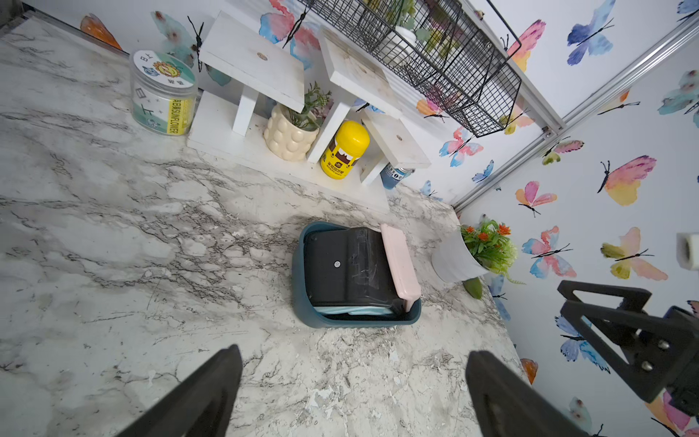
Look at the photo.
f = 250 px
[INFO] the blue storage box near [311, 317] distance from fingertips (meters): 0.263
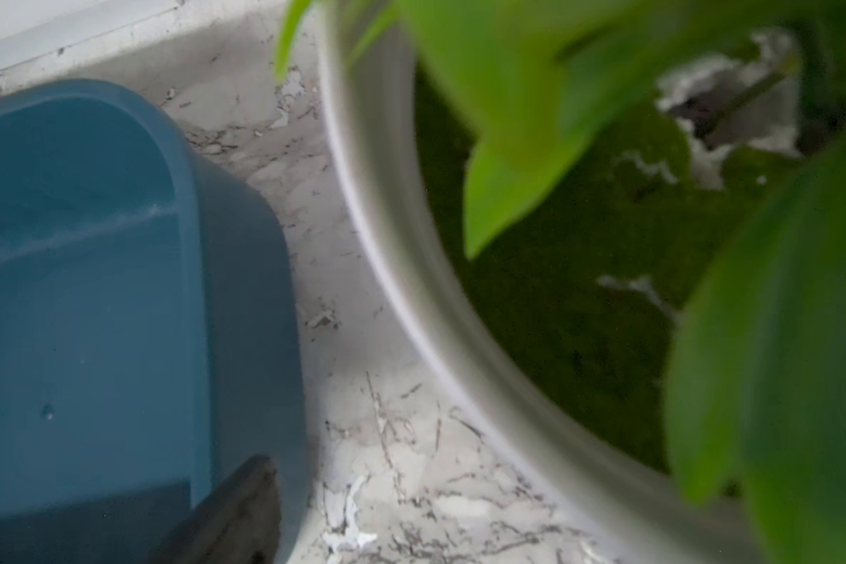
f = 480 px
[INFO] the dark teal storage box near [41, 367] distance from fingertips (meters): 0.199
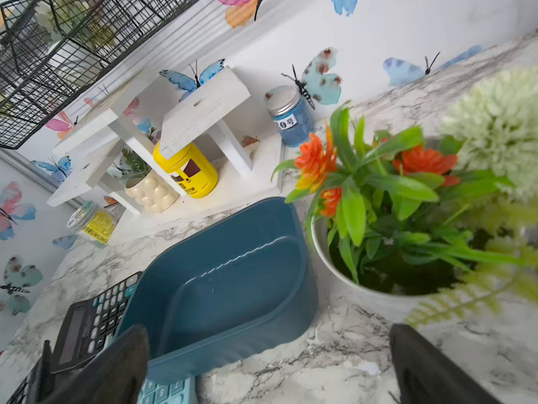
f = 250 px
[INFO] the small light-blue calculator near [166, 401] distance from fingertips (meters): 0.260
